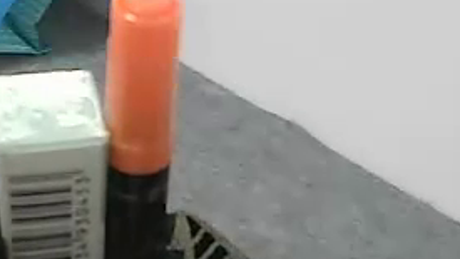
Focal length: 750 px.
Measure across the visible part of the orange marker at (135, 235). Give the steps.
Actual span ≈ 1.0 cm
Edges: (106, 234), (168, 238)
Span in pixels = √((168 − 106)² + (238 − 234)²) = 62 px
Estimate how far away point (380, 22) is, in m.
0.509
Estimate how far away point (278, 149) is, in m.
0.543
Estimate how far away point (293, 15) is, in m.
0.558
